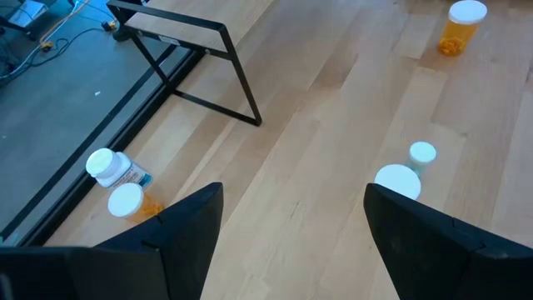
lateral offset of the white bottle seen at (110, 167) from the gripper fingers? Reply in plain English. Close to 22.2 cm left.
Tell me how far the end effector's fingertips are from the white cap seen at (127, 197). Reply in plain English. It's 30.4 cm.
What's the remaining forward stroke to the white bottle seen at (110, 167)? Reply in plain English. Around 23.1 cm forward.
